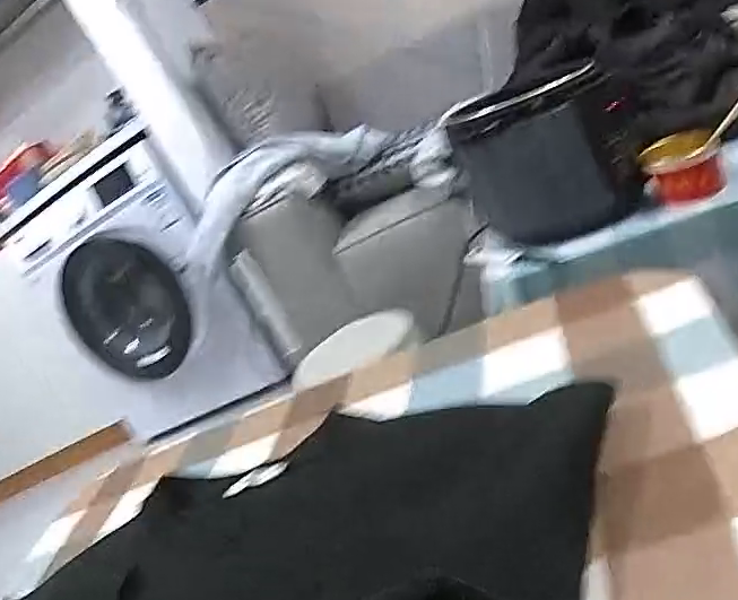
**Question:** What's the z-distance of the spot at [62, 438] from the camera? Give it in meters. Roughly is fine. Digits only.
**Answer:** 2.62

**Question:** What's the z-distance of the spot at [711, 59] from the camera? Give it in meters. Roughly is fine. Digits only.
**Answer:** 1.25

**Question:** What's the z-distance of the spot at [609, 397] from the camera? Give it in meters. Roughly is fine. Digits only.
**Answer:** 0.43

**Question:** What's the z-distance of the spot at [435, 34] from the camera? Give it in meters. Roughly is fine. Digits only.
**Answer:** 2.34

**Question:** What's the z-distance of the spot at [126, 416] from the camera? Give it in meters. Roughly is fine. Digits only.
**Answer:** 2.38

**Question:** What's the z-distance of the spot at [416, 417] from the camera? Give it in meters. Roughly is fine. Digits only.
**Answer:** 0.54

